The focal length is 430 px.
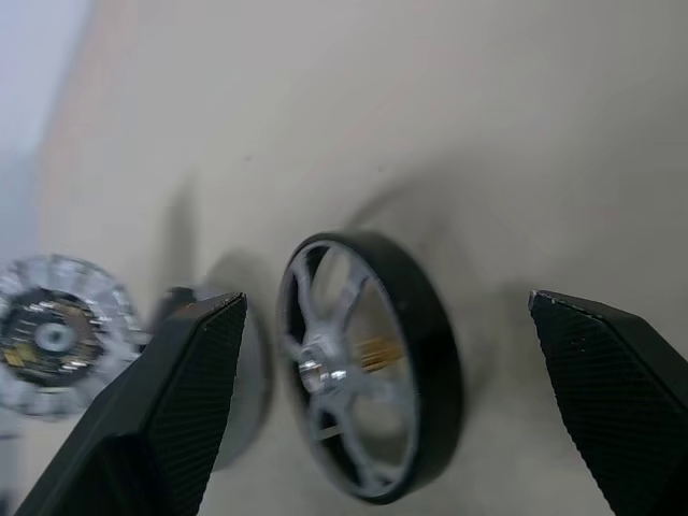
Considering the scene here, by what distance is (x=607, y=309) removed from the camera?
0.08 metres

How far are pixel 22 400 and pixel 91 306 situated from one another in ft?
0.19

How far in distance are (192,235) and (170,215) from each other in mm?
42

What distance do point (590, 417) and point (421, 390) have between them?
35mm

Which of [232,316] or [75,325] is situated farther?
[75,325]

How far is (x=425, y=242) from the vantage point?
137 millimetres

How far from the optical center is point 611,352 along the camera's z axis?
2.82 inches

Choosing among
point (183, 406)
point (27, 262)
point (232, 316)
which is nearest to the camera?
point (183, 406)

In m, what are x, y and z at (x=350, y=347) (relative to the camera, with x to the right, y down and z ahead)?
(0.003, 0.028, 0.135)

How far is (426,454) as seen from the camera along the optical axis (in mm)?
101

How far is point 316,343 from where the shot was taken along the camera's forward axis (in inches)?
5.41

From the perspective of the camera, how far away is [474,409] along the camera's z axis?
11.2cm

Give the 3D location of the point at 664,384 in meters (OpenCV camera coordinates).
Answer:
(0.047, 0.018, 0.062)

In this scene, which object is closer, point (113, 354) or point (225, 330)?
point (225, 330)

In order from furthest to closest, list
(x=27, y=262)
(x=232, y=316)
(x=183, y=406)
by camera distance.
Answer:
(x=27, y=262), (x=232, y=316), (x=183, y=406)

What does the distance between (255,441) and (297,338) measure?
0.217 feet

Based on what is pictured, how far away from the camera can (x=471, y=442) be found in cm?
11.0

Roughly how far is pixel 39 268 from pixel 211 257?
0.288ft

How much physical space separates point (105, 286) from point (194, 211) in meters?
0.07

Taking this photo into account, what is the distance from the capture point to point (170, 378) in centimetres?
6.3

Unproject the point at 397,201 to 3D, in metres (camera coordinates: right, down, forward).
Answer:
(0.020, -0.020, 0.149)

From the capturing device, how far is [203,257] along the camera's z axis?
0.26 meters

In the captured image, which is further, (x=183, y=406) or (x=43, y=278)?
(x=43, y=278)
